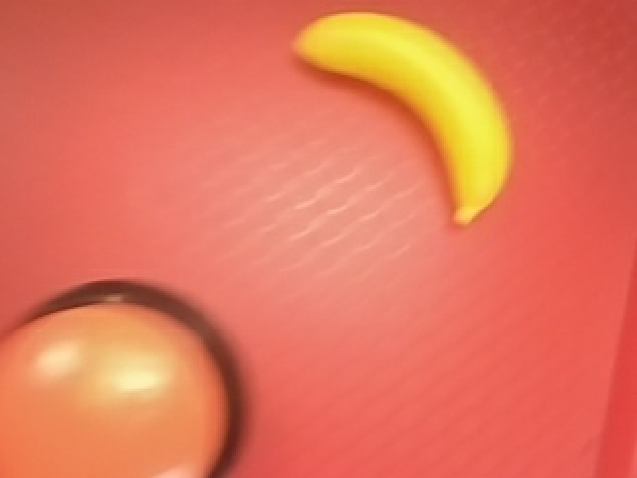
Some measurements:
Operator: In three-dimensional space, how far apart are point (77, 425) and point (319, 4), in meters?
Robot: Approximately 0.181 metres
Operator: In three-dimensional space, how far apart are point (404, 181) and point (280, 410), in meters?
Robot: Approximately 0.102 metres
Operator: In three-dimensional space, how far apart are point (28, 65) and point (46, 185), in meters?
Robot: Approximately 0.046 metres
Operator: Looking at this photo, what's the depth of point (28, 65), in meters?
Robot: Approximately 0.260 metres
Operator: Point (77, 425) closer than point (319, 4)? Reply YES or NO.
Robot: YES
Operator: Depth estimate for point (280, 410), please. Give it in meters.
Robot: Approximately 0.246 metres
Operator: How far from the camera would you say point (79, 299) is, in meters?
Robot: Approximately 0.245 metres
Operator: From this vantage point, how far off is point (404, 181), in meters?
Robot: Approximately 0.261 metres
